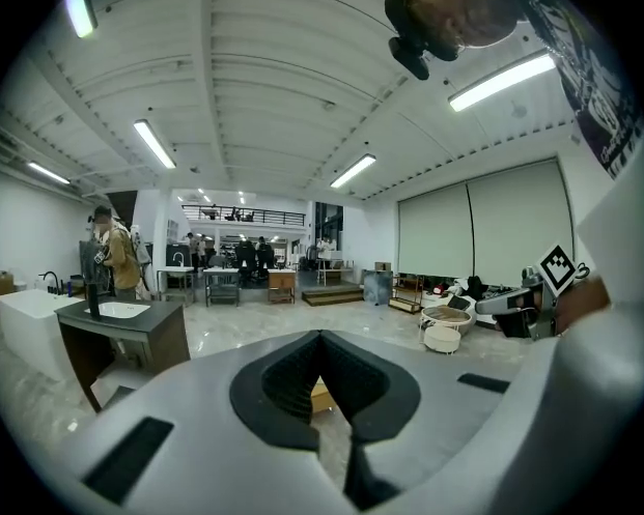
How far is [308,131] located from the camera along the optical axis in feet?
6.225

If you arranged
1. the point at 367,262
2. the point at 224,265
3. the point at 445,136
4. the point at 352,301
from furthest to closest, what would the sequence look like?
1. the point at 367,262
2. the point at 352,301
3. the point at 224,265
4. the point at 445,136

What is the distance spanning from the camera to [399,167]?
2.713 meters

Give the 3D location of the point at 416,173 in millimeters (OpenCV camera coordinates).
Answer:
(2048, -1809, 2857)

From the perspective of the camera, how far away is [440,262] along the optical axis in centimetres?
291.6

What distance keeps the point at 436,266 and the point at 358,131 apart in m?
3.036

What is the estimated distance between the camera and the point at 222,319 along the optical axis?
7.581 ft

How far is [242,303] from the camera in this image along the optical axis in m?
3.340

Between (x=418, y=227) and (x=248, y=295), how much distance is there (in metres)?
4.363

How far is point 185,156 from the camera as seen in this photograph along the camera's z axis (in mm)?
2021

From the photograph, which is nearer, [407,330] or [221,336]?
[221,336]

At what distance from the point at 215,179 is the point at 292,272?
2879mm

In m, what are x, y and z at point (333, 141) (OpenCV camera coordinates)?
(0.190, -1.837, 2.132)

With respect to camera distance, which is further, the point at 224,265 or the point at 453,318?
the point at 224,265

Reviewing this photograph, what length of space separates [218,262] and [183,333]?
9.904ft

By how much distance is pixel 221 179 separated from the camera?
3.051 metres

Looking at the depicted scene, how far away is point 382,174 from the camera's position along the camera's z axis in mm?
3082

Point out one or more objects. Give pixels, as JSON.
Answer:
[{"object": "person", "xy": [117, 262]}]
